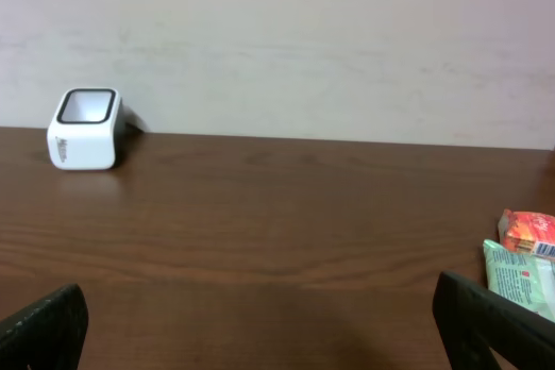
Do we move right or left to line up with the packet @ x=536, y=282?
Right
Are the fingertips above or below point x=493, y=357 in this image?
Above
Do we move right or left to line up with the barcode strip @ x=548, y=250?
Right
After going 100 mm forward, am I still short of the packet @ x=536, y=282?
Yes
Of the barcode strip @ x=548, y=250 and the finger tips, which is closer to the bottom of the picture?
The finger tips
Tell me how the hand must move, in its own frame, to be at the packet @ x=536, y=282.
244 mm to the right, 129 mm down, 164 mm forward
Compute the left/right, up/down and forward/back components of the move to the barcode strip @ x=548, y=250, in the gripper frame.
294 mm to the right, 132 mm down, 214 mm forward
